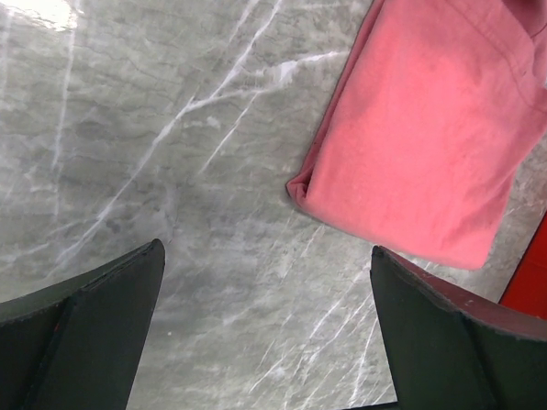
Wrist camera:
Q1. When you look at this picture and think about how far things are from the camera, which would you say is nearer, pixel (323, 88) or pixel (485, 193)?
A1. Pixel (323, 88).

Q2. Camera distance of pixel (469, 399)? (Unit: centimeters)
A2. Around 7.0 cm.

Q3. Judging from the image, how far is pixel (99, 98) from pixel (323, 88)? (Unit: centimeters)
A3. Around 13.5 cm.

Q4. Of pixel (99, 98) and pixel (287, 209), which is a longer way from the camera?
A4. Pixel (287, 209).

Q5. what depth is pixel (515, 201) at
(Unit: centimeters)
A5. Around 42.7 cm.

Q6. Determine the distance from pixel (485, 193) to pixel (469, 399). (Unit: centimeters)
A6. Around 32.2 cm.

